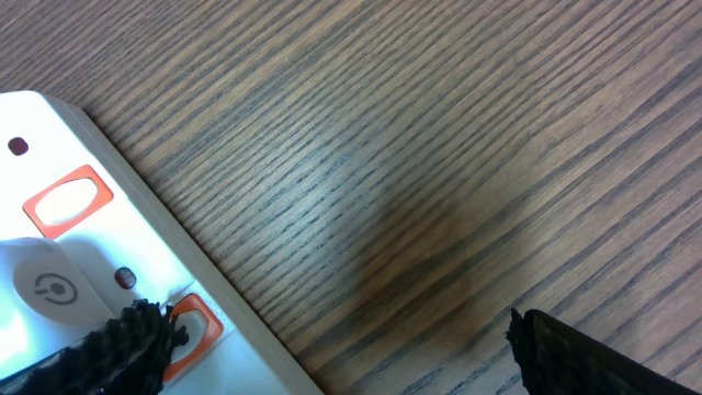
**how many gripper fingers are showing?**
Two gripper fingers are showing.

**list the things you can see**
A wood-grain surface, a white unit with orange-red parts, a white plug-like piece and black gripper fingers.

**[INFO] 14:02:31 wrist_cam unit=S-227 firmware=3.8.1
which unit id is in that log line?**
S-227

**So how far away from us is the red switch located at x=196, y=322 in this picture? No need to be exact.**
The z-distance from the camera to the red switch located at x=196, y=322 is 11 cm.

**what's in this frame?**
A close view of a striped brown wood surface with part of a white unit with orange-red framed switches at the left, and black gripper tips at the bottom edge.

